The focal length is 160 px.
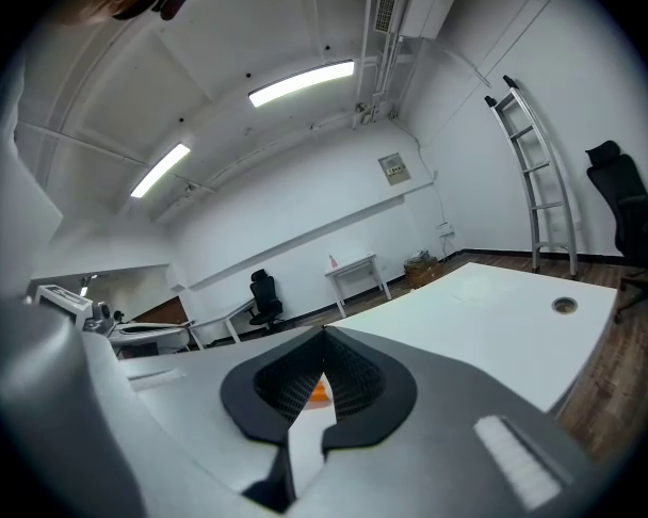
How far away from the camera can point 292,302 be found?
267.1 centimetres

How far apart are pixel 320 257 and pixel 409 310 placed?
2.128 metres

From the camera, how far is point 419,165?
2.177m

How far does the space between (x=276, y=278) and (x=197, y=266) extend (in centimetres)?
168.4

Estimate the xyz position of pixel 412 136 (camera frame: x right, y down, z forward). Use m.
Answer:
(1.503, -2.082, 2.086)

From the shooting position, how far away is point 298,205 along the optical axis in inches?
95.71

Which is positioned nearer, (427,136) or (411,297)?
(411,297)

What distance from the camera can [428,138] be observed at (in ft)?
5.824

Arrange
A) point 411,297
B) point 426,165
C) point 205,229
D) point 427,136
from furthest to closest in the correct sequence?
point 205,229 > point 426,165 > point 427,136 > point 411,297

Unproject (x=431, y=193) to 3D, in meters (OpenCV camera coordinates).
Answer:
(1.768, -1.083, 2.215)

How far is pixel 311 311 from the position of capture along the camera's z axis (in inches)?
104.52

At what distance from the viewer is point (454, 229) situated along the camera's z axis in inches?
86.15

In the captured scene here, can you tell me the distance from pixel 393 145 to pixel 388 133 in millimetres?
247

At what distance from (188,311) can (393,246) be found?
438.0cm

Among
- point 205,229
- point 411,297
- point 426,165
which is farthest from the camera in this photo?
point 205,229

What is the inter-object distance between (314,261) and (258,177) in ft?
5.669

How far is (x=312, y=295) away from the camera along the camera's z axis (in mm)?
2629

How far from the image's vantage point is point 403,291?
2094 millimetres

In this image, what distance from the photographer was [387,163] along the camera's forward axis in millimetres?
2238

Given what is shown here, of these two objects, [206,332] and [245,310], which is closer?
[245,310]

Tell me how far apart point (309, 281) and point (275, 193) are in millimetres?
1556

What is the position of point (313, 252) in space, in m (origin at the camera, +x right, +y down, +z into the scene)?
(-0.163, -0.111, 2.548)

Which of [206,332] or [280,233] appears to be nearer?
[280,233]
